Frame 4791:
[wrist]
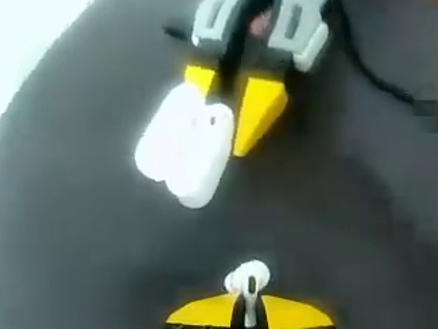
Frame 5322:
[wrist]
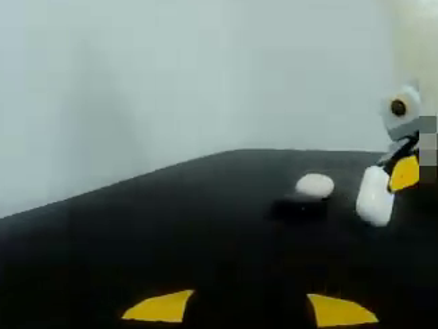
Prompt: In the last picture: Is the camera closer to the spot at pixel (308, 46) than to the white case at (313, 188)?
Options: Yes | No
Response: No

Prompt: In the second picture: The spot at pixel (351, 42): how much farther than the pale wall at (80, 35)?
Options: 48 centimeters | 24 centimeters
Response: 24 centimeters

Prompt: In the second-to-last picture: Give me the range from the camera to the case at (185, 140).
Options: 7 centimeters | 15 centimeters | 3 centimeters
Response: 15 centimeters

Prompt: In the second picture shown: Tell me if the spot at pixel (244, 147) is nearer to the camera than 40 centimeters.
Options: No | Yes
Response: No

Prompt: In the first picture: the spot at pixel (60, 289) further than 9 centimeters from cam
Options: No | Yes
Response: Yes

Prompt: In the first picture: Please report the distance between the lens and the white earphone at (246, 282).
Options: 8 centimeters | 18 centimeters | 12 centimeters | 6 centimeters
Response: 12 centimeters

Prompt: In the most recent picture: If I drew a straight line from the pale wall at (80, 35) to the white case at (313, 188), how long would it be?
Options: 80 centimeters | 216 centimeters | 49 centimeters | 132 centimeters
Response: 49 centimeters

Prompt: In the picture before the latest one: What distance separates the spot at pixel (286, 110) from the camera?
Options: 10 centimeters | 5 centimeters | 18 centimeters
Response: 18 centimeters

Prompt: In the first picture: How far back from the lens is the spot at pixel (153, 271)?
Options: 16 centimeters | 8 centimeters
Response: 16 centimeters

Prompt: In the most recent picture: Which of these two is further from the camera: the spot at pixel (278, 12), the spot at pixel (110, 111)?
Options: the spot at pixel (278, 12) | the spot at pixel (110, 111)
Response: the spot at pixel (278, 12)

